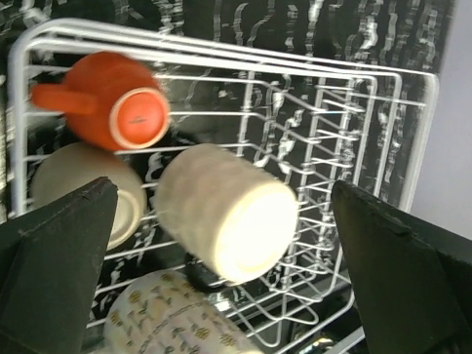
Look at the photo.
Along the image's horizontal axis, which side of the jaws does the patterned mug seen at (x=161, y=322) fall on?
left
hey, quick one: which side does the orange cup need to scoot toward to be centred horizontally in the picture?
right
Would a person carrying the orange cup over to the cream mug seen at (x=230, y=214) have to move it toward the right or the left side of the photo?
right
